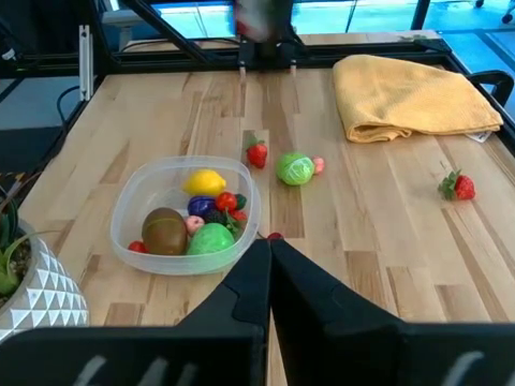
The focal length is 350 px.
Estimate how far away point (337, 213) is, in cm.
44.8
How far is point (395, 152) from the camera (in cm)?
52.7
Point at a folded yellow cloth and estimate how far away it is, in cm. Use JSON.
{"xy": [414, 97], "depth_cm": 56.1}
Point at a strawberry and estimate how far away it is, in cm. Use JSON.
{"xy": [255, 153], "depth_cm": 50.9}
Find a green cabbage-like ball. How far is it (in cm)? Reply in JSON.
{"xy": [295, 169], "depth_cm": 46.4}
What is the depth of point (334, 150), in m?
0.539
